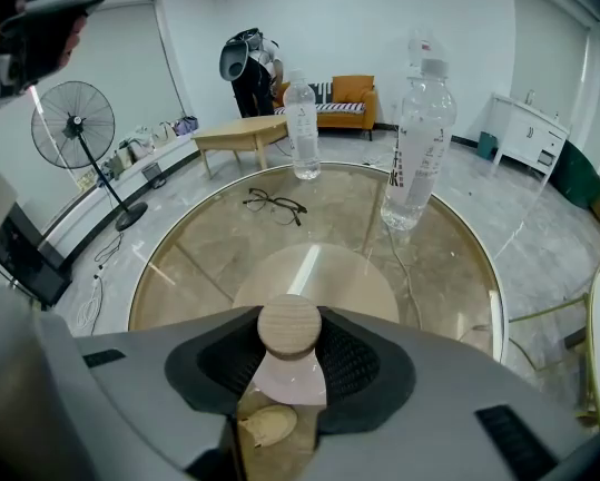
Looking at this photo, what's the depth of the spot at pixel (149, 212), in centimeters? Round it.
130
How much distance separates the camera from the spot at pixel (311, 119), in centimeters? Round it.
28
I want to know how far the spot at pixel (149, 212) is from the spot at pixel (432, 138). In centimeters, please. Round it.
200
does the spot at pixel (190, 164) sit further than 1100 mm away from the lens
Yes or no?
Yes.
